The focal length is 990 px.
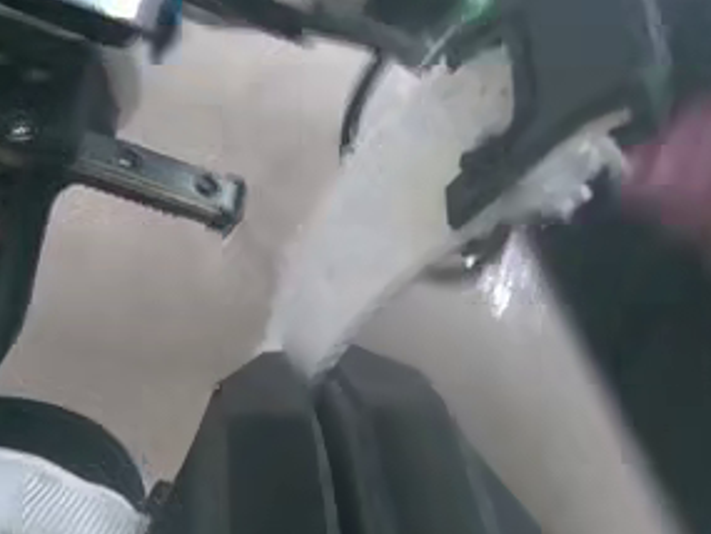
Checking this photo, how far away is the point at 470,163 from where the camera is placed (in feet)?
0.273

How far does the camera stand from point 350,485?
0.068 metres

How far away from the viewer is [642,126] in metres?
0.079

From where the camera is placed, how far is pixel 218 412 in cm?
7.4

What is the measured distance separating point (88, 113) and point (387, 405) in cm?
16.0

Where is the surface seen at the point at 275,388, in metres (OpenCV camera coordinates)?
(-0.006, 0.010, 0.078)

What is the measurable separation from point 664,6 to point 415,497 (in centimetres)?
28.1

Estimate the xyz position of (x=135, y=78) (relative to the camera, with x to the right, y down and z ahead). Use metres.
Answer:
(-0.054, -0.046, 0.238)

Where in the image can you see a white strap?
(385, 205)

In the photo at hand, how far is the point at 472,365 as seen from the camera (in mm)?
310

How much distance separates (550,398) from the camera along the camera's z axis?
0.307 meters

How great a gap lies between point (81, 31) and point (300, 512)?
167mm

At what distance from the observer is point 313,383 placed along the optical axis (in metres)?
0.081

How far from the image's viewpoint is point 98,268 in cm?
29.7
